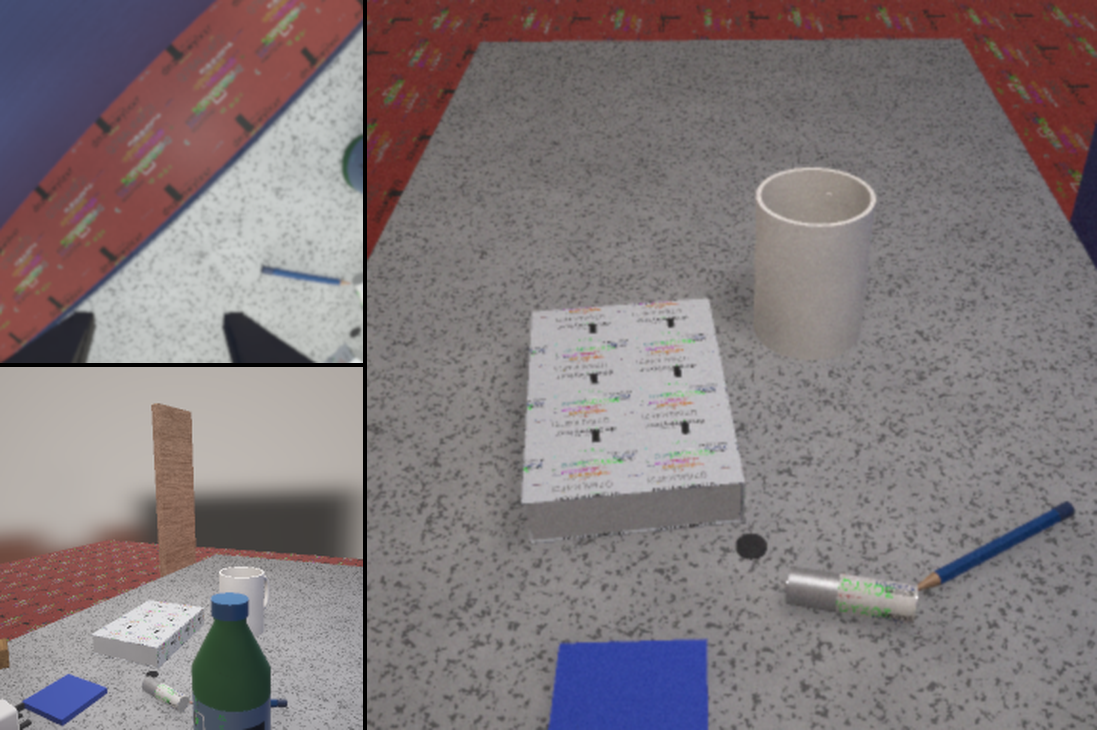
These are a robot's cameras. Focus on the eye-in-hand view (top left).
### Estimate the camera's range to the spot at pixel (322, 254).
The z-distance from the camera to the spot at pixel (322, 254) is 35.3 centimeters.

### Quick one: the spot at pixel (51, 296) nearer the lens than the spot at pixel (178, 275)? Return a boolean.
False

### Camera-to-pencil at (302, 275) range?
From where the picture was taken, the pencil at (302, 275) is about 34.8 centimeters away.

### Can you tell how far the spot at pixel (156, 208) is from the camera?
The z-distance from the camera to the spot at pixel (156, 208) is 112.8 centimeters.

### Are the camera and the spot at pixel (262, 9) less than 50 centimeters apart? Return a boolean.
False

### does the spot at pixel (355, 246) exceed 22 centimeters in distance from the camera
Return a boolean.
True

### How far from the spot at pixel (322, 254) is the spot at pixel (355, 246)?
The distance of the spot at pixel (355, 246) from the spot at pixel (322, 254) is about 4.6 centimeters.

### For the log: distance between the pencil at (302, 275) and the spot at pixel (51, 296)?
The distance of the pencil at (302, 275) from the spot at pixel (51, 296) is about 112.8 centimeters.

